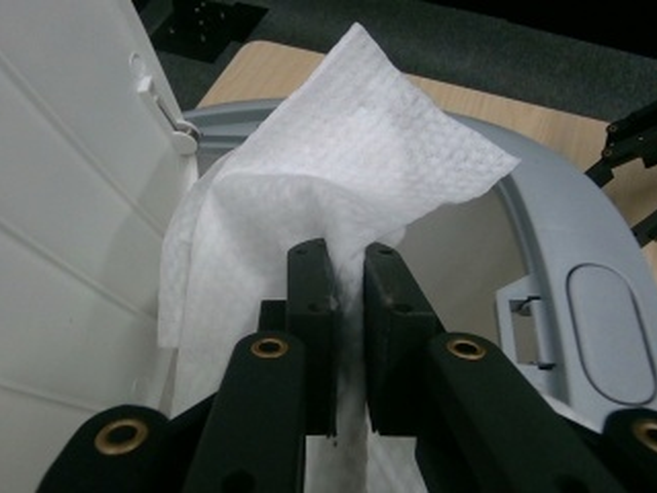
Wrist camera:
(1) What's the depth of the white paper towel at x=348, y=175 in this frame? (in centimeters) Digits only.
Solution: 11.3
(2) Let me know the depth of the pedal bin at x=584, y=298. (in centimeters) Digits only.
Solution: 13.5
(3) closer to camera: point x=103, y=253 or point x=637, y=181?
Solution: point x=103, y=253
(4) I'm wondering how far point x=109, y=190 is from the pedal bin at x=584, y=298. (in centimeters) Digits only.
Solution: 14.7
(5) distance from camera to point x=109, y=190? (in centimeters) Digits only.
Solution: 13.5
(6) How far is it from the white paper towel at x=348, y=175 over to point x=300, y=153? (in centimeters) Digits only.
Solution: 1.5
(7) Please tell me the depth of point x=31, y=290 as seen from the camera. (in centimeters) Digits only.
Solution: 10.5
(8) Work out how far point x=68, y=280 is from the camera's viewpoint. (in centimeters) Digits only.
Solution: 11.8
